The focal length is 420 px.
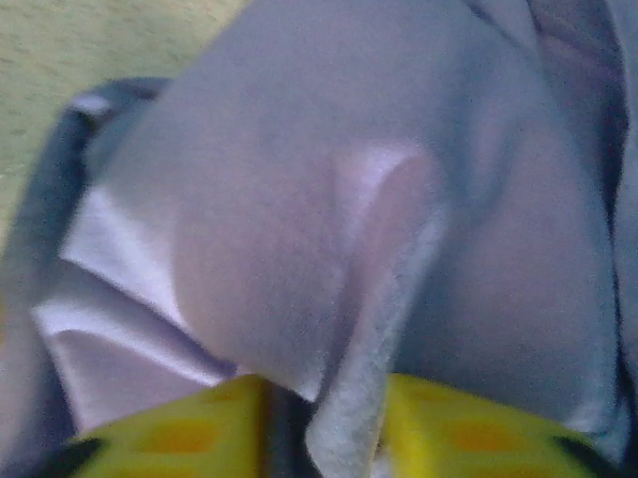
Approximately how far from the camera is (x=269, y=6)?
0.13m

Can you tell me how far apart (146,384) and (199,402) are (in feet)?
0.18

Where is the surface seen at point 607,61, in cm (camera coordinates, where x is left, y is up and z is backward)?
(-8.5, 5.3, -12.3)

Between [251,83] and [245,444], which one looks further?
[251,83]

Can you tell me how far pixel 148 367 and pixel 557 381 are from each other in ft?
0.35

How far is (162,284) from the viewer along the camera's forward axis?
106mm

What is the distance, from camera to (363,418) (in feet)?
0.30

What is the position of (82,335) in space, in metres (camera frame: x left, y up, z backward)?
(0.070, -0.028, -0.123)

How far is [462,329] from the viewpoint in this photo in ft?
0.33

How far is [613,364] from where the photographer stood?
9.3 centimetres

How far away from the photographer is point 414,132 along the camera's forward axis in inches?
4.12

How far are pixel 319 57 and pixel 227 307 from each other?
0.237 feet

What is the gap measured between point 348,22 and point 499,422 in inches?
4.22

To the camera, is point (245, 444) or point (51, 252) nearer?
point (245, 444)

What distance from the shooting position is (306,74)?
114mm

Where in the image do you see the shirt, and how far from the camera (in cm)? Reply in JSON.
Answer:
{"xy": [295, 225], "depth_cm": 10.3}

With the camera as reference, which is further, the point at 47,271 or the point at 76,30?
the point at 76,30

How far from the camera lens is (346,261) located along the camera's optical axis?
4.04 inches
